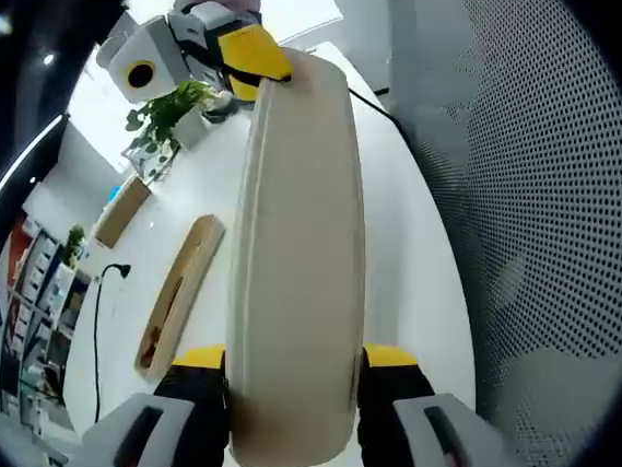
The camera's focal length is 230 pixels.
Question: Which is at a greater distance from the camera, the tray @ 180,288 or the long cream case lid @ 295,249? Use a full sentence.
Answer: In terms of distance to the camera, between the tray @ 180,288 and the long cream case lid @ 295,249 the larger belongs to the tray.

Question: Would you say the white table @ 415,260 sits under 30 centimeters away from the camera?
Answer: Yep

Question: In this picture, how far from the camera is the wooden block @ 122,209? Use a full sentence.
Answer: The camera sees the wooden block @ 122,209 at a depth of 67.3 centimeters.

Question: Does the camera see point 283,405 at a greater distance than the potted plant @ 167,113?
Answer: Nope

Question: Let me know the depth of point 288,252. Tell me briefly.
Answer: Looking through the camera, point 288,252 is about 8.3 centimeters away.

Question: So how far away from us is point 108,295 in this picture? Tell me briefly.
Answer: Point 108,295 has a depth from the camera of 42.1 centimeters.

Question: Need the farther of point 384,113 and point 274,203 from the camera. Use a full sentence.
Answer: In this photo, of point 384,113 and point 274,203, the more distant one is point 384,113.

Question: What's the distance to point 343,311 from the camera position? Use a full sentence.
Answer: The estimated depth of point 343,311 from the camera is 8.5 centimeters.

